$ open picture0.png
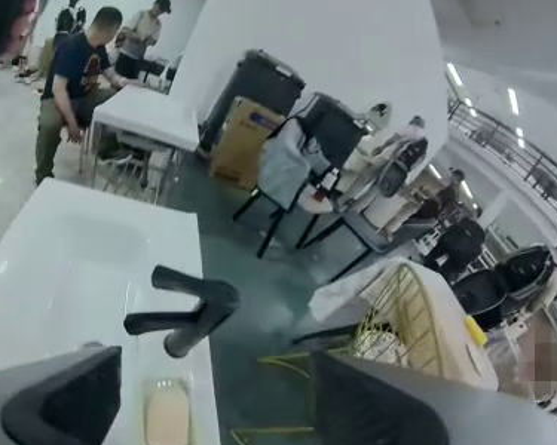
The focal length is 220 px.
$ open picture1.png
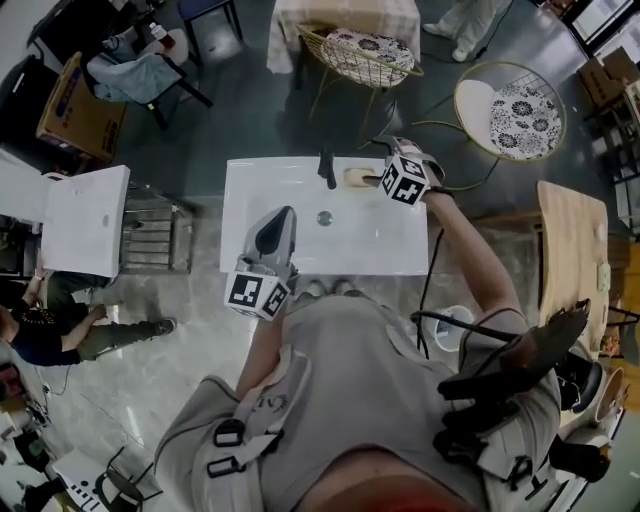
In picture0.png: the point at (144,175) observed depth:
129 centimeters
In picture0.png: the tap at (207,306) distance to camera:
23 centimeters
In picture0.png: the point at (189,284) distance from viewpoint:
21 centimeters
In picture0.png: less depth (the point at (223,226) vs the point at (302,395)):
the point at (302,395)
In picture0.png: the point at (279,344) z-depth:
104 centimeters
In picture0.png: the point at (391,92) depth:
280 centimeters
